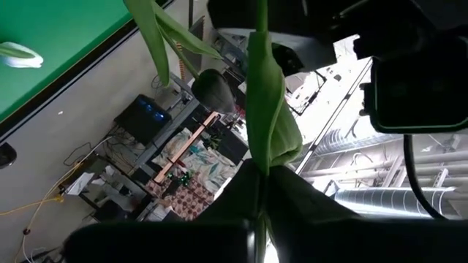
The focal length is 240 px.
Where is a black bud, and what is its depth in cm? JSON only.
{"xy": [212, 87], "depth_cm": 20.4}
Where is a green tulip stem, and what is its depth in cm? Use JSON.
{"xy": [260, 44], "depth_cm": 9.4}
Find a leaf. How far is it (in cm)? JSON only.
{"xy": [265, 146], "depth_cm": 9.3}
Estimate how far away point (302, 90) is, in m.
4.407
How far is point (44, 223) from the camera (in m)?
2.976
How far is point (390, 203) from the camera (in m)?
2.198
